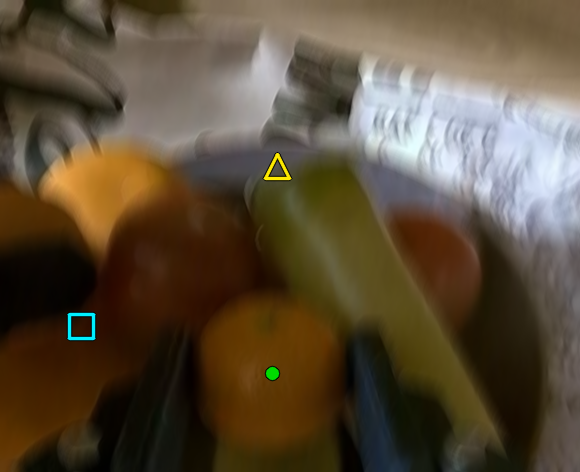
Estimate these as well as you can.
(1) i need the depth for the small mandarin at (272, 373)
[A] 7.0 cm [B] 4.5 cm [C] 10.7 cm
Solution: [C] 10.7 cm
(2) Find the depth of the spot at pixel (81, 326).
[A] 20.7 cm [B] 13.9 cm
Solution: [B] 13.9 cm
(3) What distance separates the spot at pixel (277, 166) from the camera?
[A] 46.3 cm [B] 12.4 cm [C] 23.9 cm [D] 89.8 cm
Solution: [C] 23.9 cm
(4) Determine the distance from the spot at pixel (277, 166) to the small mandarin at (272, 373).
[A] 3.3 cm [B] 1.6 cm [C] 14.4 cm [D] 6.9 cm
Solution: [C] 14.4 cm
